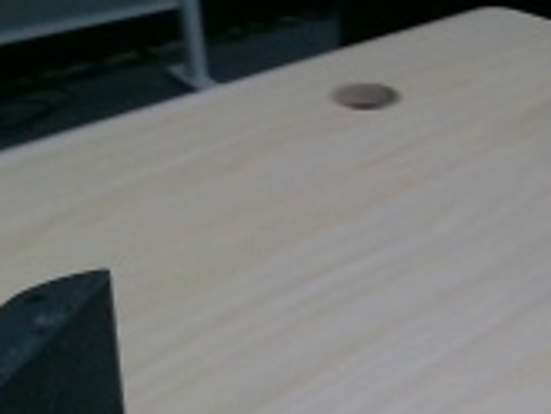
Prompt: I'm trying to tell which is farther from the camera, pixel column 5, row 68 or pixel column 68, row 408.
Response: pixel column 5, row 68

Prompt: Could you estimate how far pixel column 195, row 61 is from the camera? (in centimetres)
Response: 227.2 cm

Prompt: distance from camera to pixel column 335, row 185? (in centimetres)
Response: 42.5 cm

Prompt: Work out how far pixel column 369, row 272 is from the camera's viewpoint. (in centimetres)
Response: 35.2 cm

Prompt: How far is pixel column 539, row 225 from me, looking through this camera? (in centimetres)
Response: 37.6 cm

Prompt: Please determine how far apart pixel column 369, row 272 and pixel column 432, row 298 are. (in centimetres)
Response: 3.6 cm

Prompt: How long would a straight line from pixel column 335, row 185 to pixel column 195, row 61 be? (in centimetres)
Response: 191.4 cm

